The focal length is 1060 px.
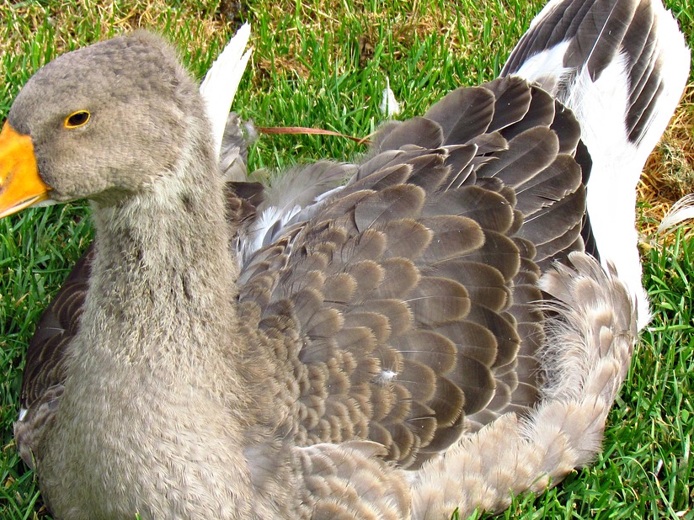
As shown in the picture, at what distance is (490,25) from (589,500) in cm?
274

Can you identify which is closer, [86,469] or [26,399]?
[86,469]

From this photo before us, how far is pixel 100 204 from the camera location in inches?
115

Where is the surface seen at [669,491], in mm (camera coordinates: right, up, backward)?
(1082, -779, -3497)

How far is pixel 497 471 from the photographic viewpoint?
3.27m

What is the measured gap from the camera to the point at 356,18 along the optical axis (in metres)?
5.41

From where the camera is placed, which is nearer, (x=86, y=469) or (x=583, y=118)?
(x=86, y=469)

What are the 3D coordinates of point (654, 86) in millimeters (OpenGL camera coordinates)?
(1269, 717, -4358)

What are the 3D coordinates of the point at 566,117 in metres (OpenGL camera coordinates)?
(0.81, 0.53, -3.91)

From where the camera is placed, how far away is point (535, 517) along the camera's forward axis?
3315mm

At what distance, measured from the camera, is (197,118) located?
2.92 meters

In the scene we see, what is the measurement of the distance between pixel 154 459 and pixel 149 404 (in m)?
0.15

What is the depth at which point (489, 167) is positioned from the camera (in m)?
3.70

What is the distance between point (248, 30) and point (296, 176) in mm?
825

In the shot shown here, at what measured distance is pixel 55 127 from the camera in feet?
9.05

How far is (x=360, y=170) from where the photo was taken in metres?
3.93

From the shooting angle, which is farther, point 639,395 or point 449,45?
point 449,45

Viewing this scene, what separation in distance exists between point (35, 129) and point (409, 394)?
1.30 m

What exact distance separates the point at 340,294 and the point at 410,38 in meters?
2.46

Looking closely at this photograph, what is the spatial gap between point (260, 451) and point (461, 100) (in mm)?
1623

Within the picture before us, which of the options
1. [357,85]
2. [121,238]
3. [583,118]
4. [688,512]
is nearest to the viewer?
[121,238]

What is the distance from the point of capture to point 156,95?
2824mm

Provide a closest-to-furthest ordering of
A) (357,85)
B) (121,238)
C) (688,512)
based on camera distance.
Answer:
(121,238) → (688,512) → (357,85)
